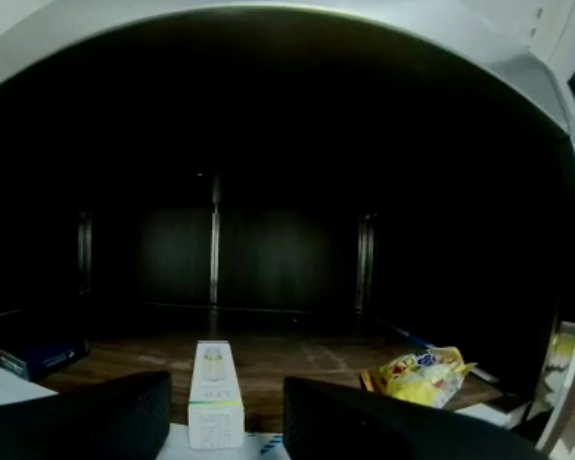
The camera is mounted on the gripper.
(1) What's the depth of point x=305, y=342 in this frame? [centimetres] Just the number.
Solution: 28.7
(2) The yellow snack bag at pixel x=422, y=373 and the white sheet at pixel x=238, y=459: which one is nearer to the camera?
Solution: white sheet
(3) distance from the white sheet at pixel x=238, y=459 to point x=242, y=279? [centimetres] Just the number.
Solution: 41.3
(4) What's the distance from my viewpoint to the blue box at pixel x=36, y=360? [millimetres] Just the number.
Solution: 91
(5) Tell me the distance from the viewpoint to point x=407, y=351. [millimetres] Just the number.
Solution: 265
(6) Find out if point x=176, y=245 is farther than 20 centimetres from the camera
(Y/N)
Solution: Y
